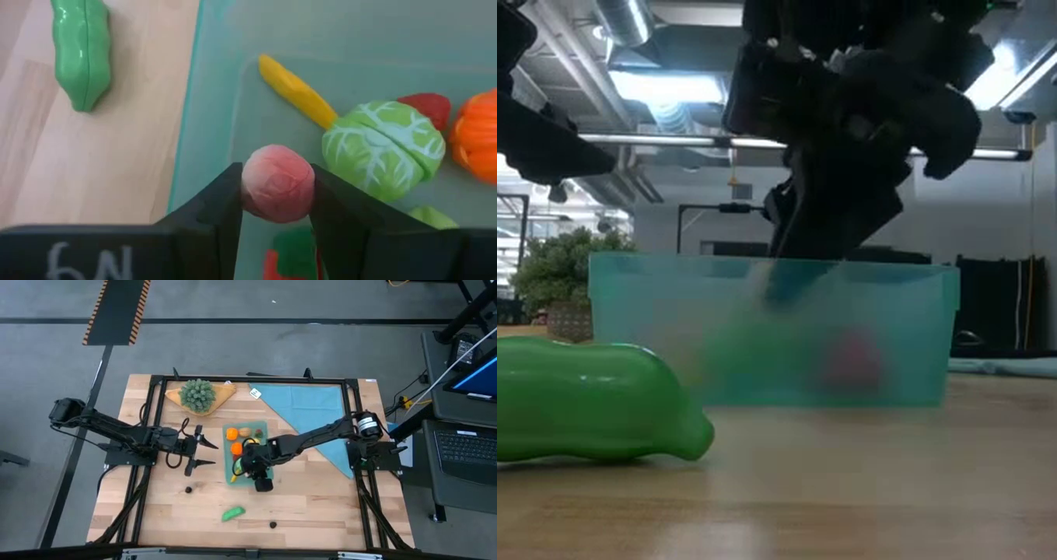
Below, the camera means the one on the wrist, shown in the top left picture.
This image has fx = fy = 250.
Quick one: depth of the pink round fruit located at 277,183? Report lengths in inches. 3.6 inches.
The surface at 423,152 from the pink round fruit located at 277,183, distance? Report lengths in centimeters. 7.3 centimeters.
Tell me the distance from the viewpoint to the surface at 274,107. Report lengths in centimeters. 16.4 centimeters.
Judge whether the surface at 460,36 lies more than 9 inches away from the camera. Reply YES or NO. NO.
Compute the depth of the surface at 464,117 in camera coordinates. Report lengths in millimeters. 130 millimeters.
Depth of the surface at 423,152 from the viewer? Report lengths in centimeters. 11.2 centimeters.
